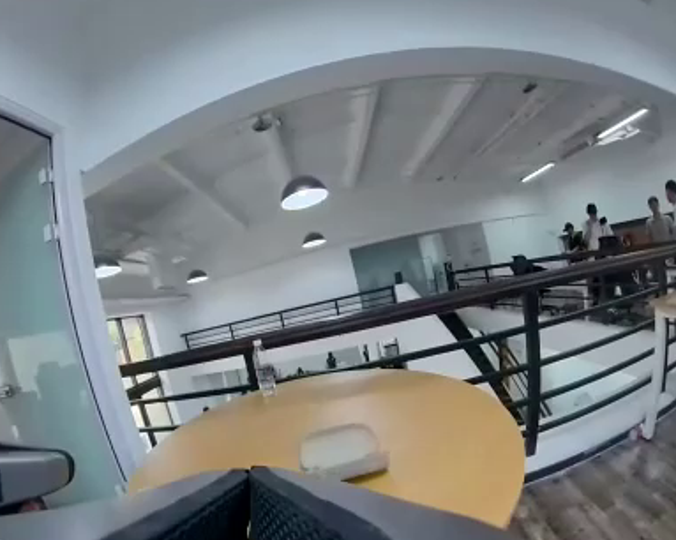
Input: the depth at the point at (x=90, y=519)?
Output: Seen from the camera, the point at (x=90, y=519) lies at a depth of 2.7 cm.
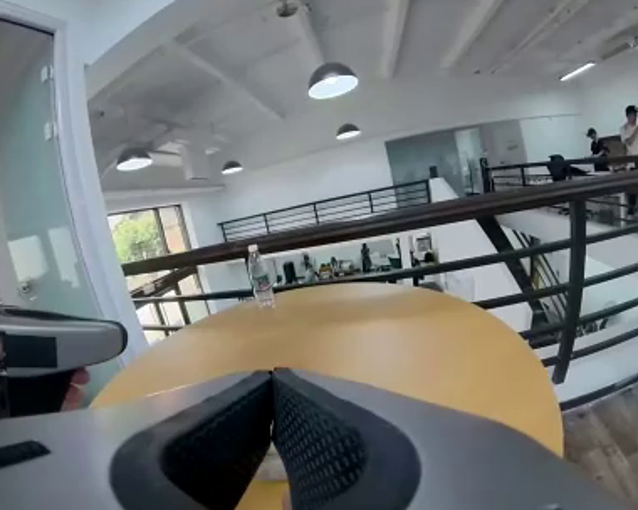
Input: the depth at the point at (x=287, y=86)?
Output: Seen from the camera, the point at (x=287, y=86) lies at a depth of 438.3 cm.
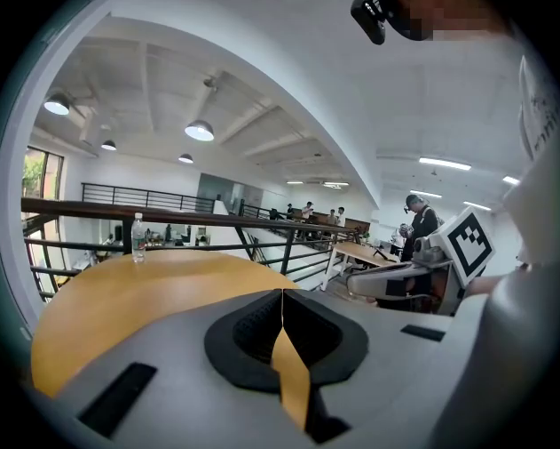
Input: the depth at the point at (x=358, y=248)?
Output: Seen from the camera, the point at (x=358, y=248) lies at a depth of 201.4 cm.
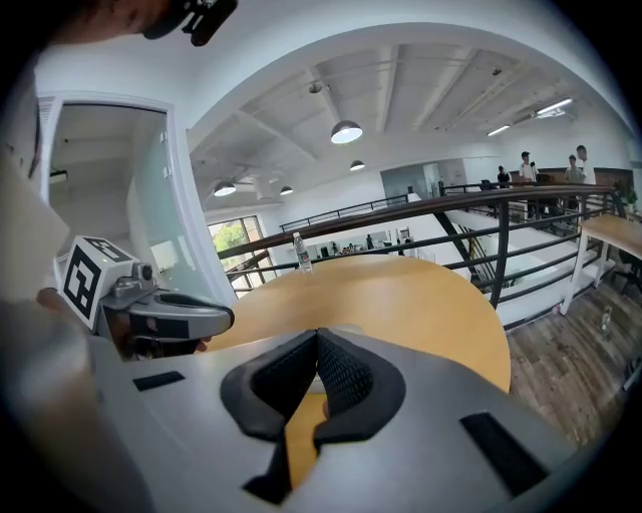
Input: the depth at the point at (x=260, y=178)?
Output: Seen from the camera, the point at (x=260, y=178) lies at a depth of 380.7 cm.
